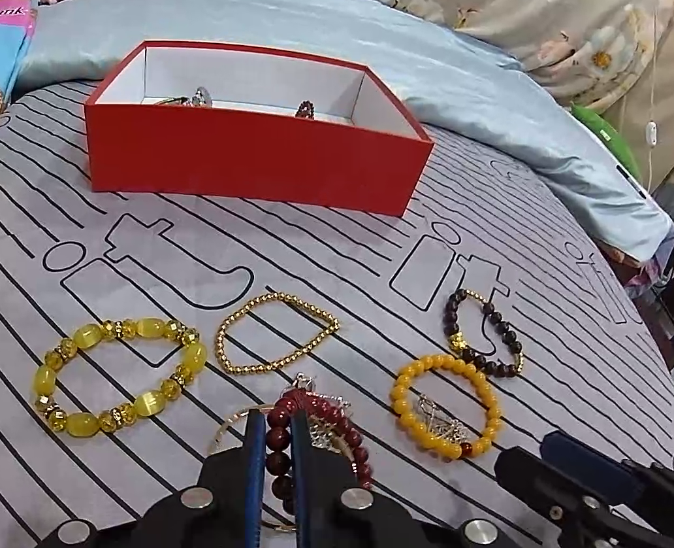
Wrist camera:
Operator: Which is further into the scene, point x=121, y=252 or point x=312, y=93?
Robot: Point x=312, y=93
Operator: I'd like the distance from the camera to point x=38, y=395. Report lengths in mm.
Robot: 131 millimetres
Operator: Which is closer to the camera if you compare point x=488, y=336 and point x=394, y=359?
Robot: Point x=394, y=359
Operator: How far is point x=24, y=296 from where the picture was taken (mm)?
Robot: 161 millimetres
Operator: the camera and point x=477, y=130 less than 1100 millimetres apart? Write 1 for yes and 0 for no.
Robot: 1
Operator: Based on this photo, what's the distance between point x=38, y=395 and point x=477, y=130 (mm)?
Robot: 534 millimetres
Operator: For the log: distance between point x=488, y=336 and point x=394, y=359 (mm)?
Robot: 76 millimetres
